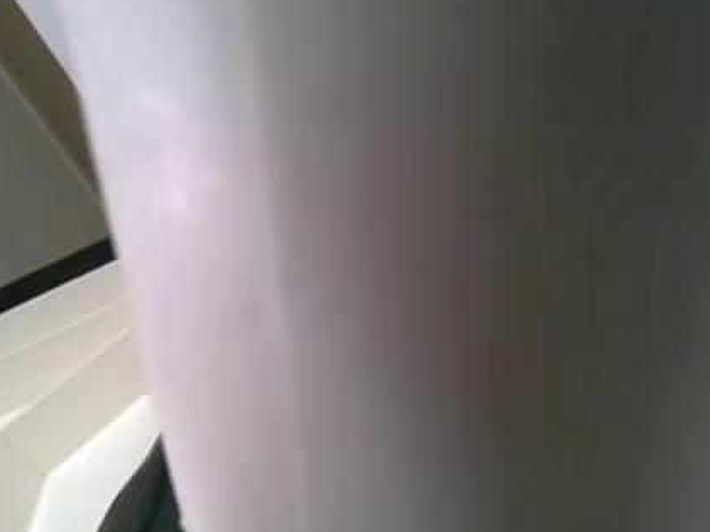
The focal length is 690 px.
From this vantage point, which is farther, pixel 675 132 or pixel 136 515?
pixel 136 515

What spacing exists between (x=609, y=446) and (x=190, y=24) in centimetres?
4.3

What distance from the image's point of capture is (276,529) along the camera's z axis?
56 millimetres

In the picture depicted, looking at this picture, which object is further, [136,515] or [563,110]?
[136,515]

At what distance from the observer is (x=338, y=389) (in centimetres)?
5.1

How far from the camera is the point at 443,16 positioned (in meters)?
0.042

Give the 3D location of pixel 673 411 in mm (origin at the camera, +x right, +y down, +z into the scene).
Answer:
(24, 11, 51)

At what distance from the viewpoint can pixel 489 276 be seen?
1.81 inches

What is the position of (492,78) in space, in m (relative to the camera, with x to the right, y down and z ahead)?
(0.009, -0.012, 0.043)

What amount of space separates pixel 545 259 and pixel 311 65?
0.065 feet

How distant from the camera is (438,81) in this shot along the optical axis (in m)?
0.043

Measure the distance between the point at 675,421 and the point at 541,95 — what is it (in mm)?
27

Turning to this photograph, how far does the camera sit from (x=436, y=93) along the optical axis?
0.143 feet

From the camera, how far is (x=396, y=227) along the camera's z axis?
1.80 inches

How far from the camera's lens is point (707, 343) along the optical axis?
4.9 cm

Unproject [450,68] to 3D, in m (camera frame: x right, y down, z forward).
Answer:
(0.006, -0.012, 0.043)

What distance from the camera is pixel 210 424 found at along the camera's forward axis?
0.184ft

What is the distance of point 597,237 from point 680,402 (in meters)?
0.016
